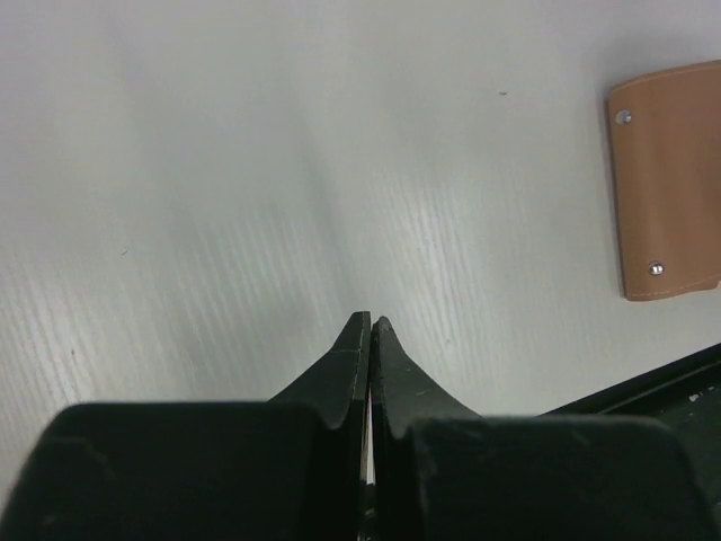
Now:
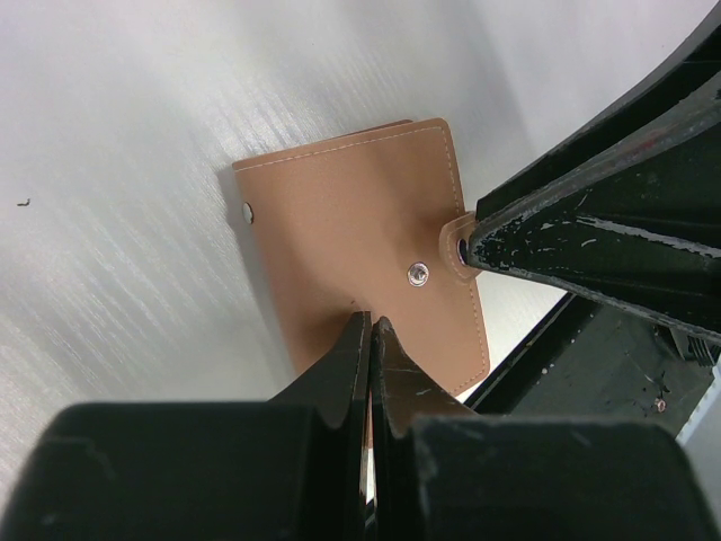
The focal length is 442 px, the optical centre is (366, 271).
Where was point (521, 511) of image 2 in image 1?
on the gripper
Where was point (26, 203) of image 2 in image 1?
[504, 93]
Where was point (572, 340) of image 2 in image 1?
out of view
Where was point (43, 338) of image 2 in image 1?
[482, 169]
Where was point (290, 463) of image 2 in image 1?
on the gripper
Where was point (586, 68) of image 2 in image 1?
out of view
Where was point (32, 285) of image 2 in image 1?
[489, 138]
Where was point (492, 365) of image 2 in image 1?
[714, 340]
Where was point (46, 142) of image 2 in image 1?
[525, 66]
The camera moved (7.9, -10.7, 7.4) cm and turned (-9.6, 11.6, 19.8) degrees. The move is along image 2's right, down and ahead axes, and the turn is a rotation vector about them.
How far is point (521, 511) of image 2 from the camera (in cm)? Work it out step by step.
In image 1: it moves with the camera, so can't triangulate
Estimated depth: about 2.9 cm
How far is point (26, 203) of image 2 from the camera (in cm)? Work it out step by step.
In image 1: (504, 93)
Lens distortion: small
With the camera's turn undone = (504, 93) rotated by (9.6, -11.6, -19.8) degrees = (335, -17)
Disparity in x = 335 - 26 = 309 px
Pixels from centre = 335 - 366 = -31 px
Depth = (focal length * move right - pixels from centre * move ahead) / disparity = (442 * 7.9 - (-31) * 7.4) / 309 = (3491.8 - (-229.4)) / 309 = 3721.2 / 309 = 12.0 cm
